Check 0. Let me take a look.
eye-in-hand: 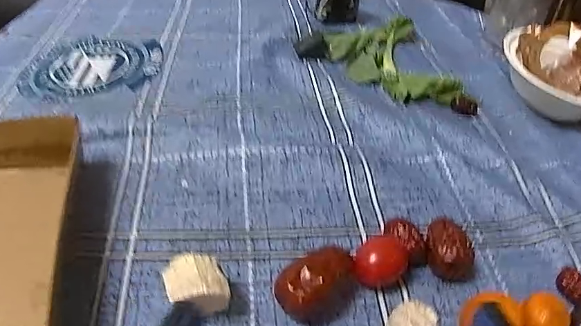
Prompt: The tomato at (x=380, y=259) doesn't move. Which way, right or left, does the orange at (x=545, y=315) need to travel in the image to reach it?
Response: left

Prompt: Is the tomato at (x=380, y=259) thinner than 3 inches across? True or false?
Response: True.

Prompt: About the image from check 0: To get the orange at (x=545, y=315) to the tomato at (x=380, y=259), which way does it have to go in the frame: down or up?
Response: up

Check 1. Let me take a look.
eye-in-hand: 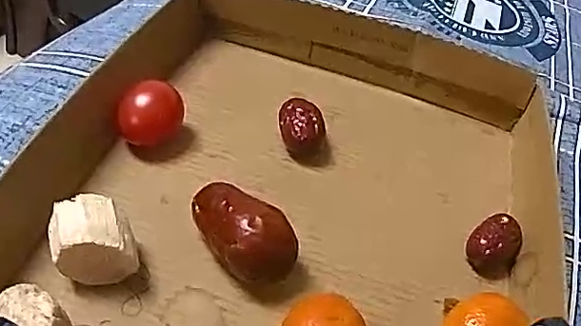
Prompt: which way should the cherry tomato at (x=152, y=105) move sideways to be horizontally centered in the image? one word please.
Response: right

